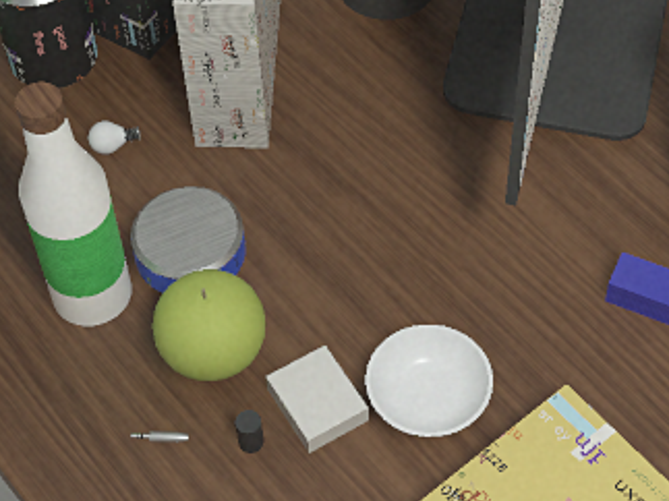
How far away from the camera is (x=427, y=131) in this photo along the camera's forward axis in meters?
1.297

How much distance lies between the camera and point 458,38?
1.339 metres

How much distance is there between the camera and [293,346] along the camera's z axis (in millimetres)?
1188

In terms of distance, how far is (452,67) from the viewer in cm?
132.2

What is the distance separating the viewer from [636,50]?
1.327m

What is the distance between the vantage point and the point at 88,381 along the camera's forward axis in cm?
117.6
